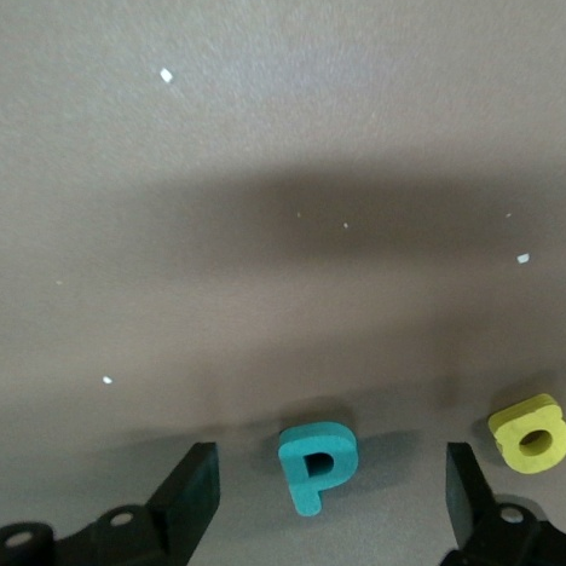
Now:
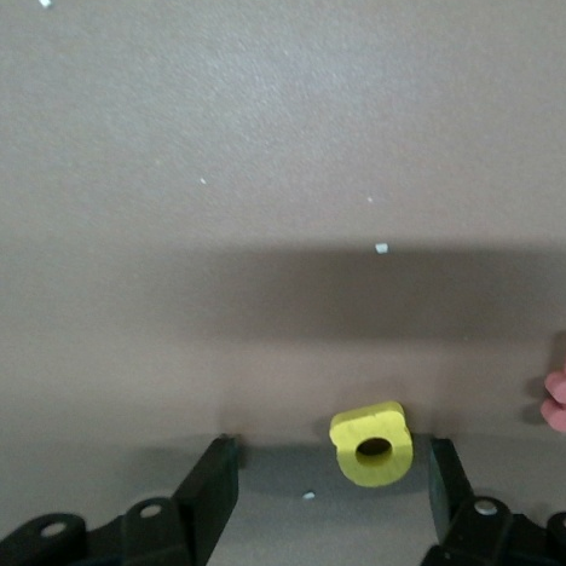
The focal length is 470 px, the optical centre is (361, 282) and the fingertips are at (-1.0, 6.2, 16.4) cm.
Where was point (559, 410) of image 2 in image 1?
out of view
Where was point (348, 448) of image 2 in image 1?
[512, 443]
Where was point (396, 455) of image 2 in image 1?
[555, 442]
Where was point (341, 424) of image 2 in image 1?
[504, 424]
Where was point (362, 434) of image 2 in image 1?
[524, 430]
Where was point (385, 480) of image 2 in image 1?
[546, 465]
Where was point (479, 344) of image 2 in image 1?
out of view
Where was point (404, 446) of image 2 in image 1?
[562, 433]
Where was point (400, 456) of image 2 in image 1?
[560, 442]
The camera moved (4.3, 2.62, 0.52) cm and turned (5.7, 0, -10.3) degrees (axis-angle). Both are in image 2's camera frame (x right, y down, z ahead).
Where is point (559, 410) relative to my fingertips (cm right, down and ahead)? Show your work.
In image 1: out of view, so can't triangulate
Depth by eye ≈ 14.6 cm
Right of the camera = (x - centre x) * depth / focal length = (559 - 361) * 14.6 / 470 = 6.2 cm
Down from the camera = (y - centre y) * depth / focal length = (410 - 282) * 14.6 / 470 = 4.0 cm
From the fingertips = (right, down, depth) - fingertips = (6.2, 4.0, 14.6) - (-1.0, 6.2, 16.4) = (7.2, -2.2, -1.8) cm
Between the fingers? no
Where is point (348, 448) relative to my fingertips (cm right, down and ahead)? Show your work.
In image 1: (512, 443)
Lens distortion: small
Corrected for the turn = (512, 443) rotated by (-5.7, 0, 10.3) degrees = (482, 523)
Parallax in x = 482 - 348 = 134 px
Pixels from centre = 482 - 361 = 121 px
Depth = (focal length * move right - pixels from centre * move ahead) / parallax = (470 * 4.3 - 121 * 0.52) / 134 = (2021 - 62.92) / 134 = 1958.08 / 134 = 14.6 cm
Right of the camera = (x - centre x) * depth / focal length = (348 - 361) * 14.6 / 470 = -0.4 cm
Down from the camera = (y - centre y) * depth / focal length = (448 - 282) * 14.6 / 470 = 5.2 cm
From the fingertips = (right, down, depth) - fingertips = (-0.4, 5.2, 14.6) - (-1.0, 6.2, 16.4) = (0.6, -1.0, -1.8) cm
Between the fingers? maybe
